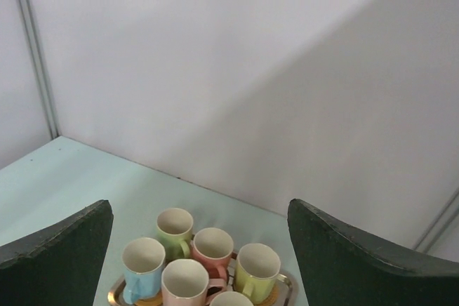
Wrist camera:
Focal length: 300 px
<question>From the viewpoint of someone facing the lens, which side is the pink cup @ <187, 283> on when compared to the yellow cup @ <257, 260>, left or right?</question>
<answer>right</answer>
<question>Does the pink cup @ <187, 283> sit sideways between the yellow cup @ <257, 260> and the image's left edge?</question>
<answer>yes</answer>
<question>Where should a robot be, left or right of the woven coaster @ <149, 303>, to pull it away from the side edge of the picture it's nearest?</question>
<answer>right</answer>
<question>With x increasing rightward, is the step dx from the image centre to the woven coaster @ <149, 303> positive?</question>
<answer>no</answer>
